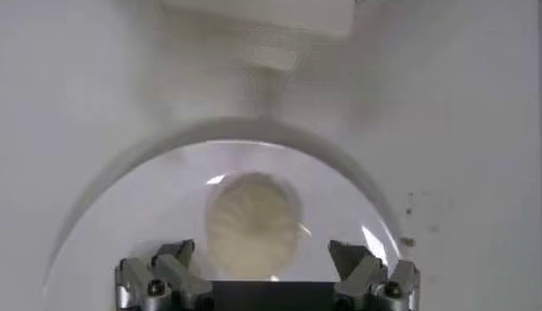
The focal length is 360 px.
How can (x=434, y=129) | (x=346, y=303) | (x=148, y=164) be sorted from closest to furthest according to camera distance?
(x=346, y=303) → (x=148, y=164) → (x=434, y=129)

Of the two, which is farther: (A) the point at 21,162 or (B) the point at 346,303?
(A) the point at 21,162

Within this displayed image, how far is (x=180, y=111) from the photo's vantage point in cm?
30.9

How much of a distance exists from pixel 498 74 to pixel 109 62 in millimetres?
373

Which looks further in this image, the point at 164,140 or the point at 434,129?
the point at 434,129

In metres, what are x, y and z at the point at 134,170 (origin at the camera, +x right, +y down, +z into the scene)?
(-0.107, 0.012, 0.275)

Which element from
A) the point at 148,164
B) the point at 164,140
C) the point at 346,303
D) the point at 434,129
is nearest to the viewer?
the point at 346,303

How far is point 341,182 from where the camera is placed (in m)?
0.302

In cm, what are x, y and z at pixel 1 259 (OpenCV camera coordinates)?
(-22.3, 8.6, 27.6)

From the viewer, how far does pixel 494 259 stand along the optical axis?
351 millimetres

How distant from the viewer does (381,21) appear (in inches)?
13.90

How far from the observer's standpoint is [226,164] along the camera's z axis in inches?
11.29

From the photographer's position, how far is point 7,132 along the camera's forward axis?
0.940 feet

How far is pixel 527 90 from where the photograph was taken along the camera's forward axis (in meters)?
0.376

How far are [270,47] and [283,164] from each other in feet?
0.305

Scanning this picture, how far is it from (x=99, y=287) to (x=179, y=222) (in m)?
0.082

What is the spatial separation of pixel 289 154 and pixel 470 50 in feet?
0.730

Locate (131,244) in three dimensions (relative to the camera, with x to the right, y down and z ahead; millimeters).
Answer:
(-114, 73, 283)

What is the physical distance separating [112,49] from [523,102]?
1.310 feet

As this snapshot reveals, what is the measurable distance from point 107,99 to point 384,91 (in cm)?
25.2

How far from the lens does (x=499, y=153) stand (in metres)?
0.364

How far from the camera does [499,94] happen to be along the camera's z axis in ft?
1.213

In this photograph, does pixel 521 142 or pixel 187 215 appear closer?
pixel 187 215
